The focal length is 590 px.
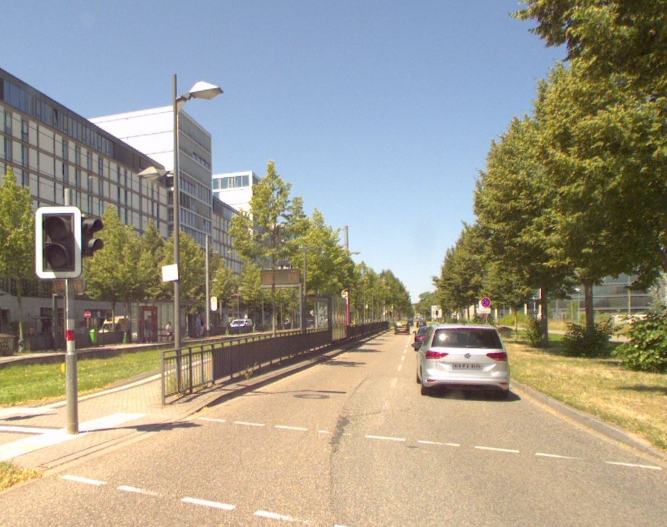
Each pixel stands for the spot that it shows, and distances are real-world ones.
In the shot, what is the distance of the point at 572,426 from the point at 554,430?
66cm

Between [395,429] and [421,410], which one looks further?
[421,410]

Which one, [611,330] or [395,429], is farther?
[611,330]

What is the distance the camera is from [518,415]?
11353 mm

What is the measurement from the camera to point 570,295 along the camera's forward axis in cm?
3347

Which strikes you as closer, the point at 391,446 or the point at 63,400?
the point at 391,446

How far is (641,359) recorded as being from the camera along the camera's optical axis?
21.2 metres

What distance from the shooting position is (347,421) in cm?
985

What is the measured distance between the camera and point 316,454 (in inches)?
287

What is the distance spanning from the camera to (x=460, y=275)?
3155 inches

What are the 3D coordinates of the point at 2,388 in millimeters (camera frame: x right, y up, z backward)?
(-8336, -3062, -13135)

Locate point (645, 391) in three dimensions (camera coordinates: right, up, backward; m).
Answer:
(6.32, -2.77, -14.33)

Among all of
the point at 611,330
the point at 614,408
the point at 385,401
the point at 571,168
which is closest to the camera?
the point at 614,408

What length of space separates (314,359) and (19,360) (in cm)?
1175

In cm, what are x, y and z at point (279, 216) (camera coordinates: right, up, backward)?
(-214, 168, -2171)

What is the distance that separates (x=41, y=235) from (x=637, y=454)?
22.5 meters

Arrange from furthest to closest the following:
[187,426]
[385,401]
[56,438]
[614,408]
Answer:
[385,401], [614,408], [187,426], [56,438]

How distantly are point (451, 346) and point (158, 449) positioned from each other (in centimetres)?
747

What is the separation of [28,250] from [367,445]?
20232mm

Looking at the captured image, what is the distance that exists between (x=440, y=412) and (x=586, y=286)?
2413cm

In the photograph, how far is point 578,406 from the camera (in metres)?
11.7

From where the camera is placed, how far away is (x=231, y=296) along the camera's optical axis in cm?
5235

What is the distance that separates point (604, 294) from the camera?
30.6 meters
